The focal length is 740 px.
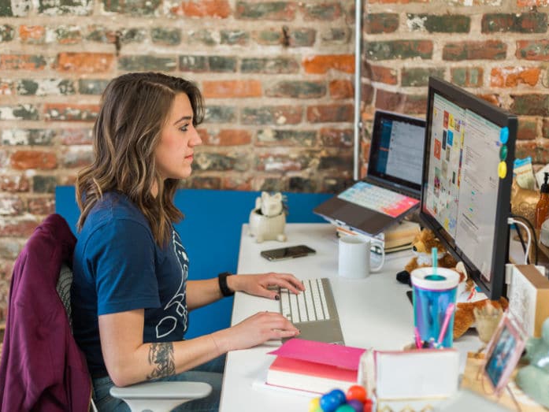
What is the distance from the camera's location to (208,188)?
265cm

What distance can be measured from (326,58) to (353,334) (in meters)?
1.26

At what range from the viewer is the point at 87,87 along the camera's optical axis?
256 centimetres

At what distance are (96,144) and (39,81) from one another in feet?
3.41

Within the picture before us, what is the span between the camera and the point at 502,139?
4.22ft

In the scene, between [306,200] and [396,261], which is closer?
[396,261]

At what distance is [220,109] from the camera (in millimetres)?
2575

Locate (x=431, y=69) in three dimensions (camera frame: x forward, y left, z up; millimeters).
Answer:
(2262, -478, 415)

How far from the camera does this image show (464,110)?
60.4 inches

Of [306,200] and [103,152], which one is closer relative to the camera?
[103,152]

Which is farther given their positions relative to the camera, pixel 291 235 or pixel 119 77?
pixel 291 235

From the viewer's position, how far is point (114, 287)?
1438 mm

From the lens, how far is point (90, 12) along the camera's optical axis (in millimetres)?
2508

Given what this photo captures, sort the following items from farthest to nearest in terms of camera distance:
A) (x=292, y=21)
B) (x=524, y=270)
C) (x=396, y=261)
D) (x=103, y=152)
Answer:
(x=292, y=21) → (x=396, y=261) → (x=103, y=152) → (x=524, y=270)

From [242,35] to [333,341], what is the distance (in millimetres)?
1346

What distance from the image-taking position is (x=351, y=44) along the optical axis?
253 centimetres

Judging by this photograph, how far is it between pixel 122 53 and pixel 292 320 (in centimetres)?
131

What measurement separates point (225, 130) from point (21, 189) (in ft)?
2.48

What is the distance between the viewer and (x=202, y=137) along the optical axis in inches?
102

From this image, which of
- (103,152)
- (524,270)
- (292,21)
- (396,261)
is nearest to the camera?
(524,270)

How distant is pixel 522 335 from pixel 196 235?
1653mm

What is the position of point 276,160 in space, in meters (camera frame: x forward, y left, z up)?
(2.63, -0.01, 0.16)

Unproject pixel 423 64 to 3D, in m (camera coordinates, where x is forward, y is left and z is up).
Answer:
(2.26, -0.45, 0.43)
